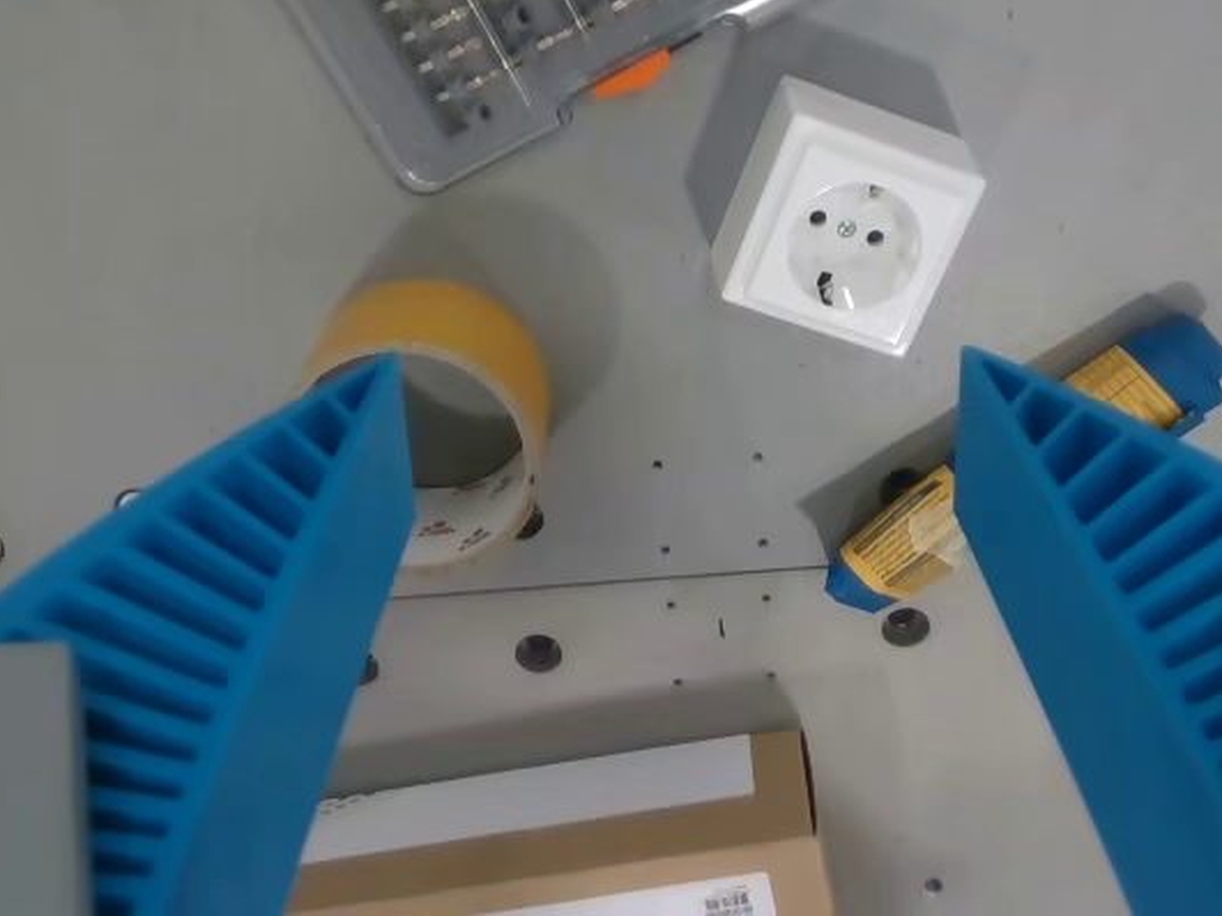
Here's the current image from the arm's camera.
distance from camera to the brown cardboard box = 19.7 inches
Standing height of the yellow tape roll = 1.9 inches
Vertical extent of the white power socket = 2.0 inches
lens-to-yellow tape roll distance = 17.3 inches
